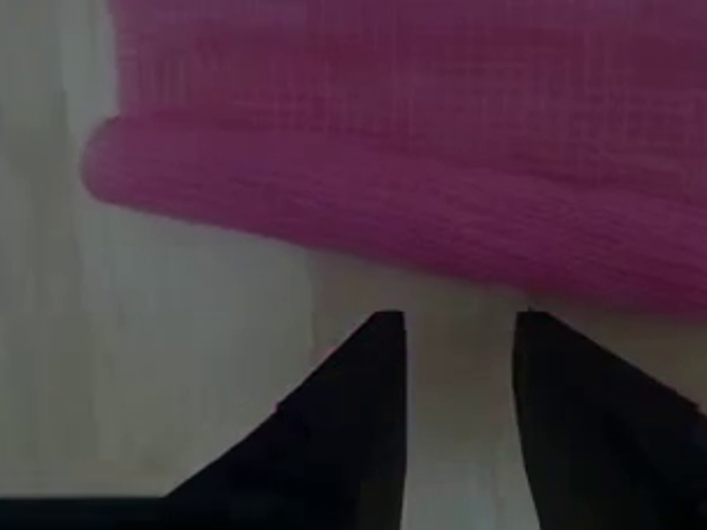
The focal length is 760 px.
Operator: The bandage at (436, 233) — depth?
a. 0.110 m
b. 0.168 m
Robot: a.
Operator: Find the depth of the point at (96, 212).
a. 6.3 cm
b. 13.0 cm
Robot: b.
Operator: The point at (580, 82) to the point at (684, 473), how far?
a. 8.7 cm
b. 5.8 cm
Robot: b.
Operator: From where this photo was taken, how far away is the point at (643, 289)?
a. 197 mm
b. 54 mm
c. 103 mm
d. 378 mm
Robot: c.
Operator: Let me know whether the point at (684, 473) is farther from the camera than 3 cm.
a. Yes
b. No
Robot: a.
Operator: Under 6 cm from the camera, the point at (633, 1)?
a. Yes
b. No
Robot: b.
